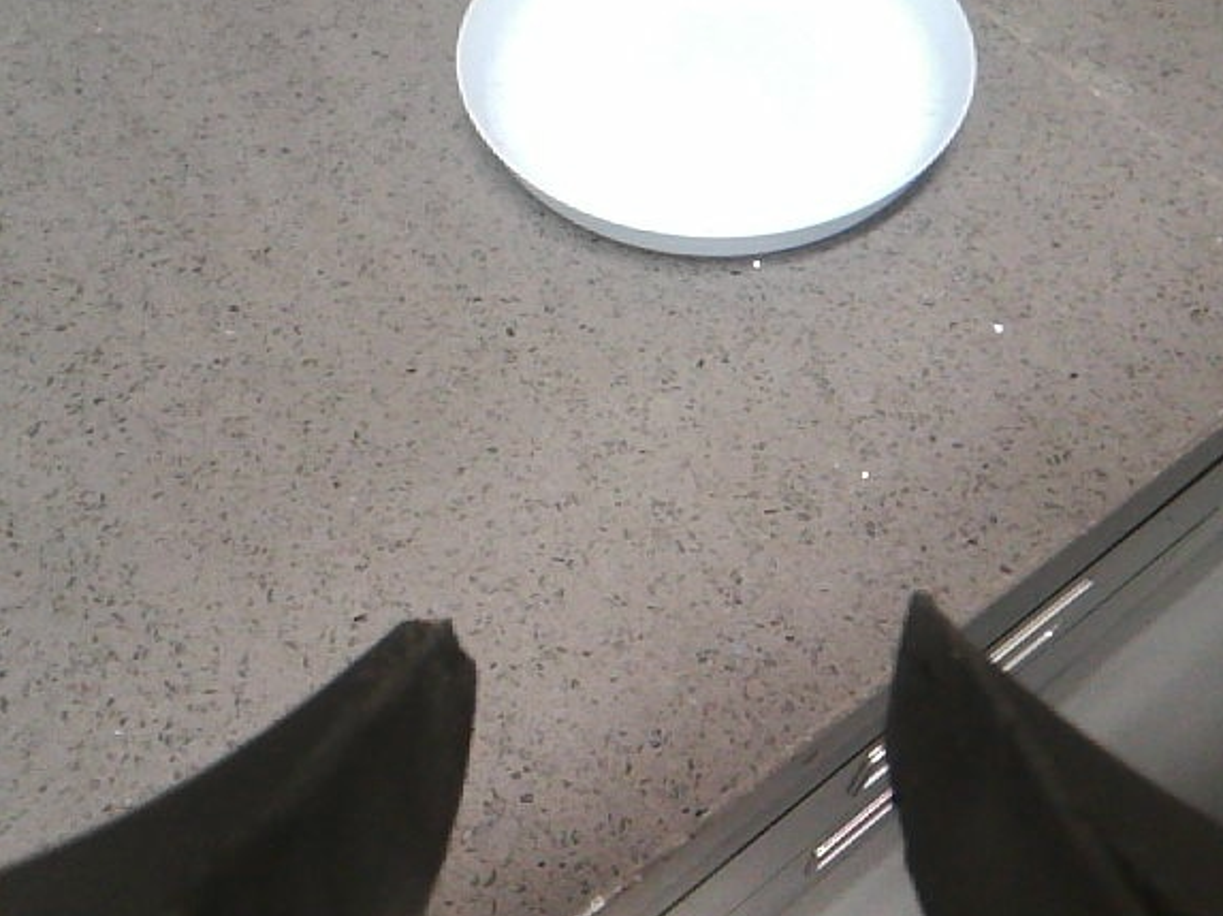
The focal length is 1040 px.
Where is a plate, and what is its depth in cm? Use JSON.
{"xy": [686, 122], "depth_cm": 37.9}
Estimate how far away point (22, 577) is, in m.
0.291
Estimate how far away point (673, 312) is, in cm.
33.9
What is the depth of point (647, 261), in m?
0.349
